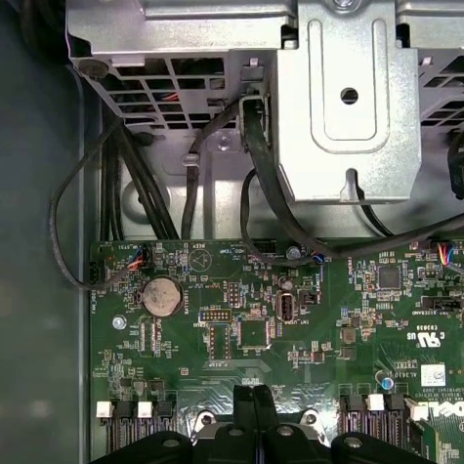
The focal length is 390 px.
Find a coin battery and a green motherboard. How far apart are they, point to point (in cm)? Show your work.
Coin battery: at (162, 295), depth ≈ 20.3 cm
Green motherboard: at (309, 323), depth ≈ 20.8 cm
Gap in the image plane ≈ 7.9 cm
Depth gap = 20.8 - 20.3 = 0.5 cm
Total distance = √(gap in the image plane² + depth gap²) = √(7.9² + 0.5²) = 7.9 cm
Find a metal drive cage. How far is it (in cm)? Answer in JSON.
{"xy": [347, 98], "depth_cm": 13.2}
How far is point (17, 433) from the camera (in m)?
0.143
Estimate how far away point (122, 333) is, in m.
0.208
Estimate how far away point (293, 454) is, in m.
0.098
